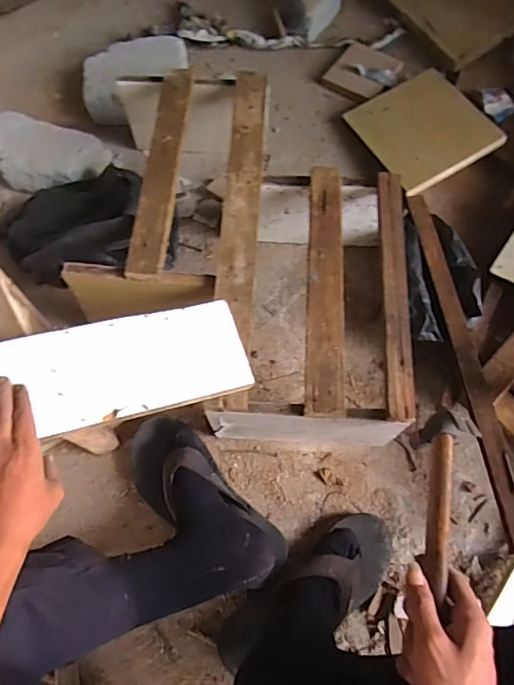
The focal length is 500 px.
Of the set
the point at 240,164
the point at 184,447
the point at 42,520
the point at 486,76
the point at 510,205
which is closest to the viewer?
the point at 42,520

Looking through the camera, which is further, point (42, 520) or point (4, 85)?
point (4, 85)

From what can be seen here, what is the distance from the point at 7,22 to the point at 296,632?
1.279 m

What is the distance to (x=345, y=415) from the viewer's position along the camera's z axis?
0.589 meters

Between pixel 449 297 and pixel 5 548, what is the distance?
2.109ft

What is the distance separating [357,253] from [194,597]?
1.929 feet

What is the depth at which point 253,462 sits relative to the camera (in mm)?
734

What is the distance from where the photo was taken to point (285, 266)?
85.9cm

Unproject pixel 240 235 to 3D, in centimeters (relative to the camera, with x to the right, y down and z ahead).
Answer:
(-2.2, -14.6, 68.6)

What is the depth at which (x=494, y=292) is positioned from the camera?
77.4 centimetres

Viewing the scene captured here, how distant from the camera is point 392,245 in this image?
0.676 metres

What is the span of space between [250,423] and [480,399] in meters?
0.316

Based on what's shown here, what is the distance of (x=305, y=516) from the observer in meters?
0.706

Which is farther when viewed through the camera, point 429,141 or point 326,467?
point 429,141

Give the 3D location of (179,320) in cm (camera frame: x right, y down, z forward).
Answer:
(-9.4, -2.6, 60.8)

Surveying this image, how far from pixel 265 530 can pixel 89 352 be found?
324mm

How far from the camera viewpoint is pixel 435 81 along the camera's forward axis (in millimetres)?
934

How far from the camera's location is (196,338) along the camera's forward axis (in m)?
0.602

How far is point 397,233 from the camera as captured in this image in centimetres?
68.1

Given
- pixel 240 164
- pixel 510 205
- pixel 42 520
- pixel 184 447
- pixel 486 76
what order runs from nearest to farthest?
1. pixel 42 520
2. pixel 184 447
3. pixel 240 164
4. pixel 510 205
5. pixel 486 76

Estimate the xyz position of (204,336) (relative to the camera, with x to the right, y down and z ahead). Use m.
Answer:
(-0.062, -0.007, 0.604)

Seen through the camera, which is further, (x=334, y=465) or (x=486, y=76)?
(x=486, y=76)

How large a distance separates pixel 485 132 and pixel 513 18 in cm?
37.9
